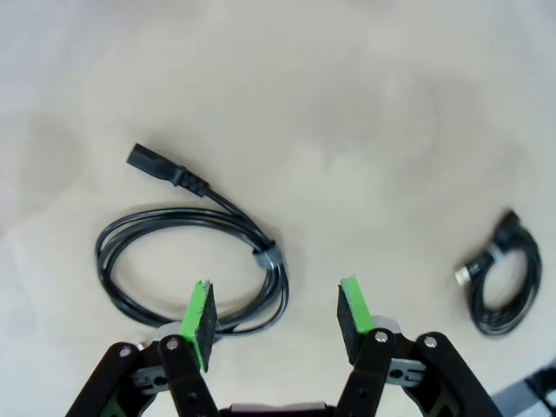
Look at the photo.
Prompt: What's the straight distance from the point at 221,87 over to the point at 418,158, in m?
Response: I get 0.170 m.

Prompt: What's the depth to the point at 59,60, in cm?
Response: That's 19.4 cm.

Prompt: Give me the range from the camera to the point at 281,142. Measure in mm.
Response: Maybe 233 mm.

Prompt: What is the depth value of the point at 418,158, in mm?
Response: The depth is 247 mm.

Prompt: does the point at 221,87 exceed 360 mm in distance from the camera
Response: nope

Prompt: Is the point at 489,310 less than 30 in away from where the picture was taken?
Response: yep

